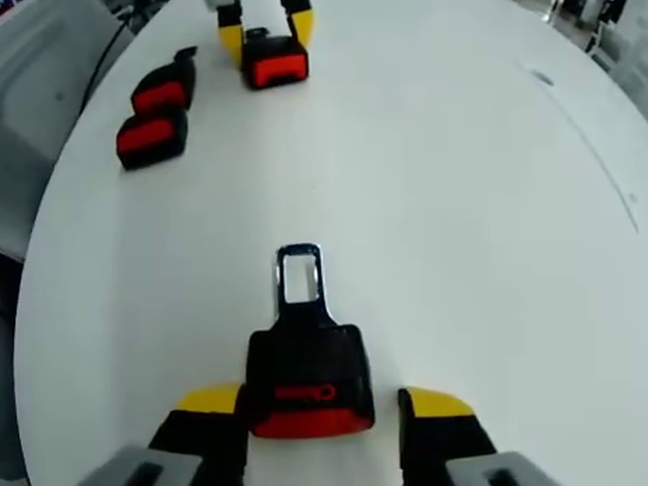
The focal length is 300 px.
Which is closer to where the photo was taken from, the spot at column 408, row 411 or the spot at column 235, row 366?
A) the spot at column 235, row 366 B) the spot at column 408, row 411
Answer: B)
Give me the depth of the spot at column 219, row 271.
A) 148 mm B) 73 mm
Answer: A)
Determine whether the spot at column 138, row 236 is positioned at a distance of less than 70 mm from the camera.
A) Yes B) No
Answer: B)
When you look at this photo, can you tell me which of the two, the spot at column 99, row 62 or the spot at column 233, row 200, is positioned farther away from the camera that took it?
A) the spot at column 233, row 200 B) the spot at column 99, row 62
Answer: B)
